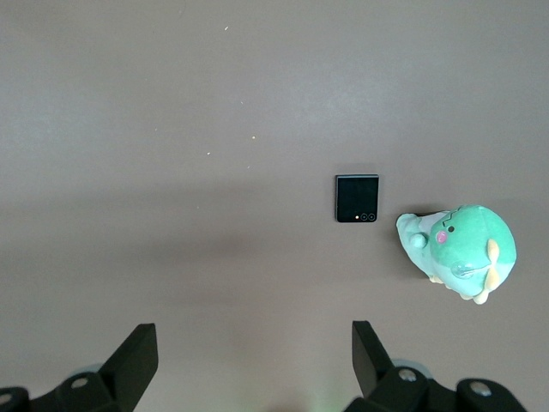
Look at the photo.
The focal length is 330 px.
| offset from gripper axis to the black phone | 6.1 inches right, 1.6 inches up |
| forward gap from the fingertips along the gripper's pointing direction to the black phone | 16.4 inches |
